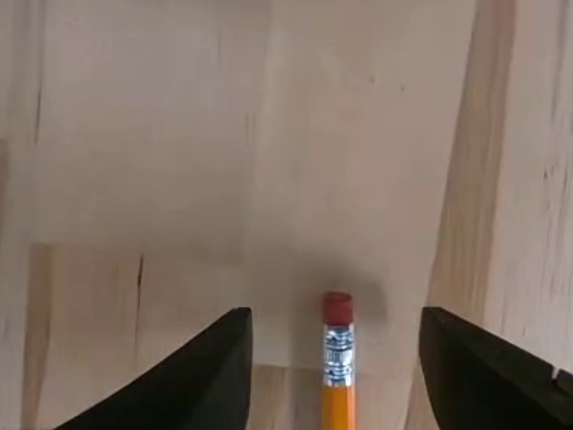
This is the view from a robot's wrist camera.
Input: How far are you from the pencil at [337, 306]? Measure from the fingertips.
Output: around 5 mm
